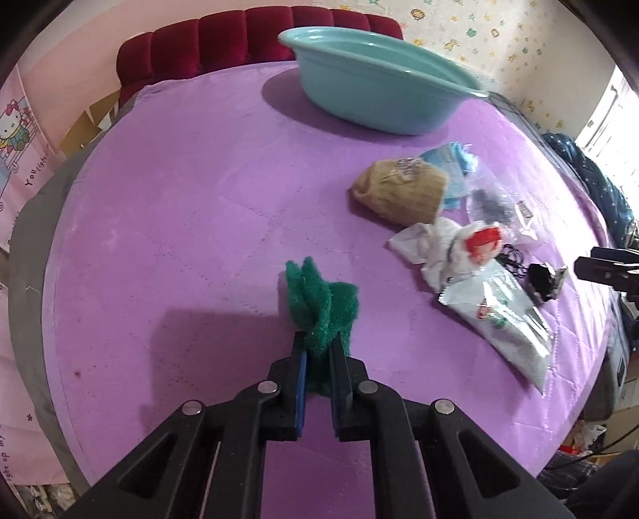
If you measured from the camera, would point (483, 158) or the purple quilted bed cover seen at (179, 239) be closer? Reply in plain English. The purple quilted bed cover seen at (179, 239) is in front.
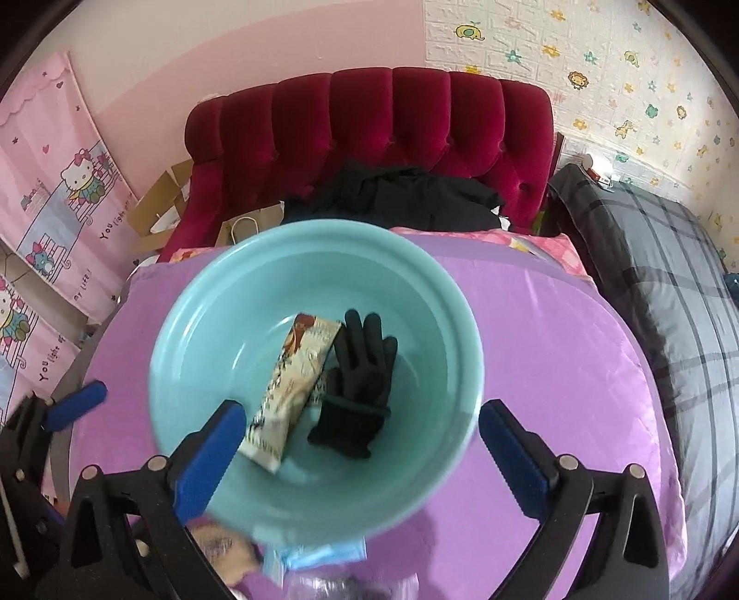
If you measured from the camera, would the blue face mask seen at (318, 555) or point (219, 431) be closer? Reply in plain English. Point (219, 431) is in front.
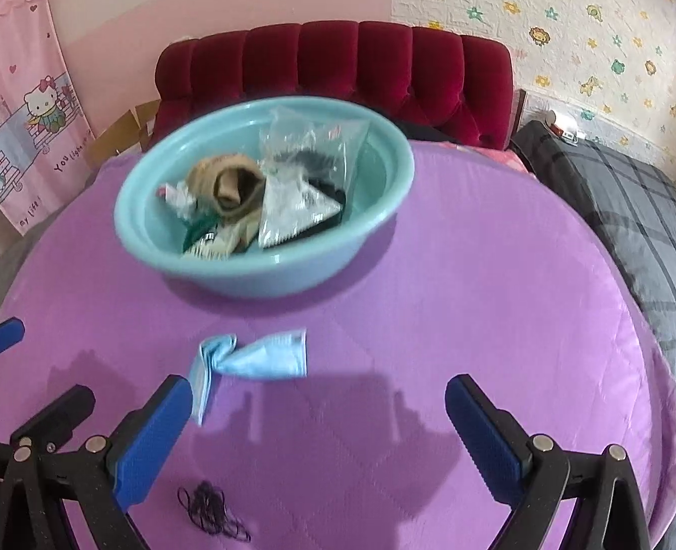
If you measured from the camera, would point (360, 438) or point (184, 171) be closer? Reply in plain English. Point (360, 438) is in front.
